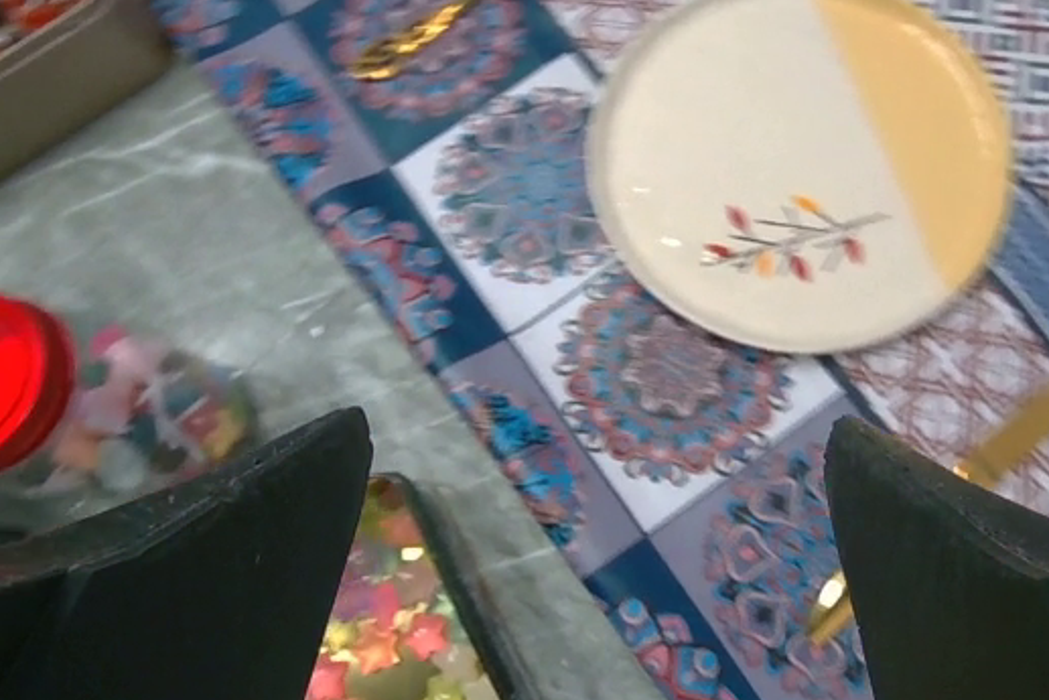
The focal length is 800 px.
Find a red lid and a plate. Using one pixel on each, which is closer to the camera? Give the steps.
Red lid: pixel (11, 347), depth ~ 26.9 cm
Plate: pixel (800, 138), depth ~ 40.6 cm
Compare the depths: 26.9 < 40.6
Answer: red lid
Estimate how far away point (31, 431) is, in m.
0.266
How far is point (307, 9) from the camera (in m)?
0.453
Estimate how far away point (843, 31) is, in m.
0.420
